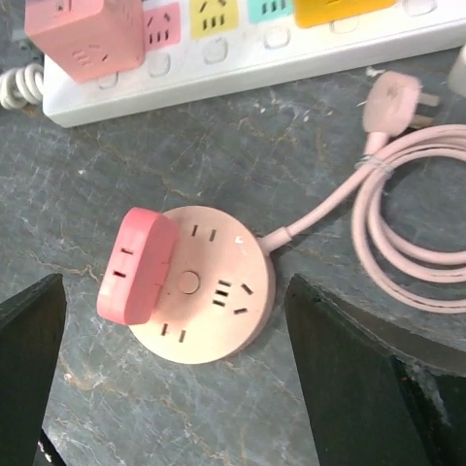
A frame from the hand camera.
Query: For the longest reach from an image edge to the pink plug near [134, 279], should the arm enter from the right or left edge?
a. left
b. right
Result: b
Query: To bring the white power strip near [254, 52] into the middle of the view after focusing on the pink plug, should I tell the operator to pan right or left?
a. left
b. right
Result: b
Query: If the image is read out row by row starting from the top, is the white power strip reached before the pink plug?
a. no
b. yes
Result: b
